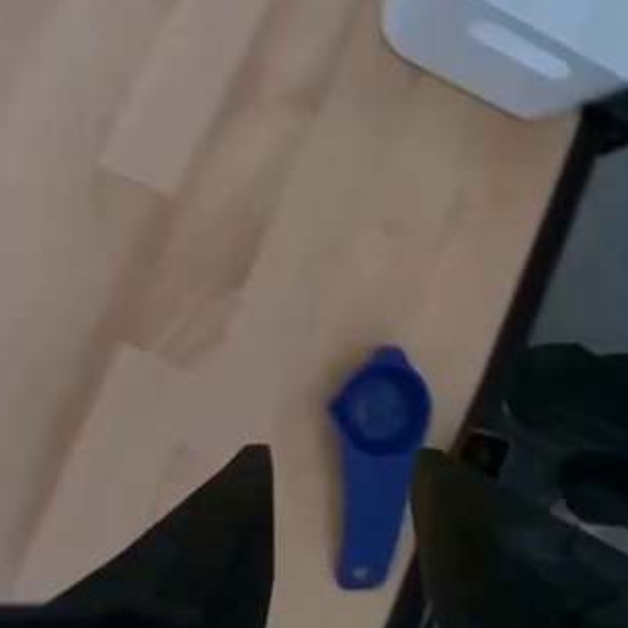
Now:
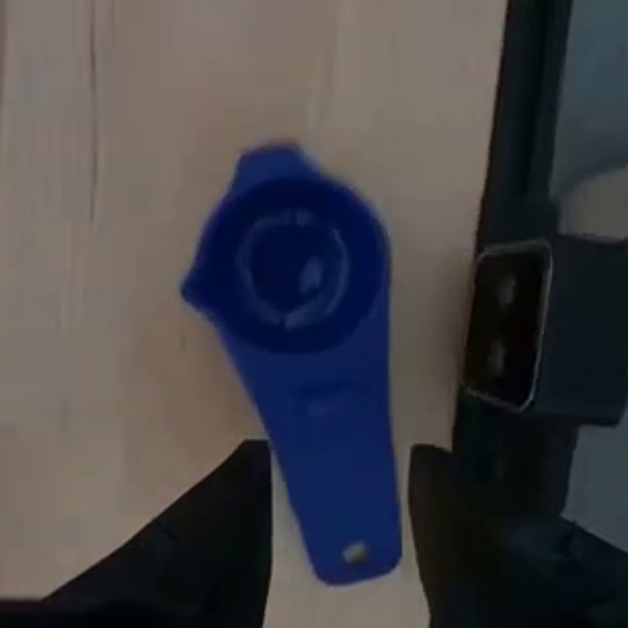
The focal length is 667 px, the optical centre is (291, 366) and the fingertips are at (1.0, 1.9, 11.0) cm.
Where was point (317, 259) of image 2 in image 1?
[391, 409]
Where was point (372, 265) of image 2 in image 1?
[419, 420]
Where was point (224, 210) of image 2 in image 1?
[359, 372]
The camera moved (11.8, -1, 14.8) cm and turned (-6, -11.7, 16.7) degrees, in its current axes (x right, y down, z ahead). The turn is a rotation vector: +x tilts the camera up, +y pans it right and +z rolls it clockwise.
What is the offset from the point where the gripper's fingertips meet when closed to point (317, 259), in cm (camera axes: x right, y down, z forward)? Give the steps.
Same point in image 1: (391, 409)
Lens distortion: small
With the camera's turn undone = (391, 409) rotated by (6, 11.7, -16.7) degrees = (533, 287)
Shift in x = 533 − 317 = 216 px
Pixels from centre = 533 − 291 = 242 px
Depth = (focal length × move right − pixels from centre × move ahead) / shift = (667 × 11.8 − 242 × 14.8) / 216 = (7870.6 − 3581.6) / 216 = 4289 / 216 = 19.9 cm
Right of the camera = (x − centre x) × depth / focal length = (317 − 291) × 19.9 / 667 = 0.8 cm
Down from the camera = (y − centre y) × depth / focal length = (259 − 366) × 19.9 / 667 = -3.2 cm
Offset = (right, down, depth) − fingertips = (0.8, -3.2, 19.9) − (1.0, 1.9, 11.0) = (-0.2, -5.1, 8.9) cm
Between the fingers? no
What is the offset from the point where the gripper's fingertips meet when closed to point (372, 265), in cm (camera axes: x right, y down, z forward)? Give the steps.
Same point in image 1: (419, 420)
Lens distortion: small
With the camera's turn undone = (419, 420) rotated by (6, 11.7, -16.7) degrees = (567, 290)
Shift in x = 567 − 372 = 195 px
Pixels from centre = 567 − 291 = 276 px
Depth = (focal length × move right − pixels from centre × move ahead) / shift = (667 × 11.8 − 276 × 14.8) / 195 = (7870.6 − 4084.8) / 195 = 3785.8 / 195 = 19.4 cm
Right of the camera = (x − centre x) × depth / focal length = (372 − 291) × 19.4 / 667 = 2.4 cm
Down from the camera = (y − centre y) × depth / focal length = (265 − 366) × 19.4 / 667 = -2.9 cm
Offset = (right, down, depth) − fingertips = (2.4, -2.9, 19.4) − (1.0, 1.9, 11.0) = (1.4, -4.8, 8.4) cm
Between the fingers? no
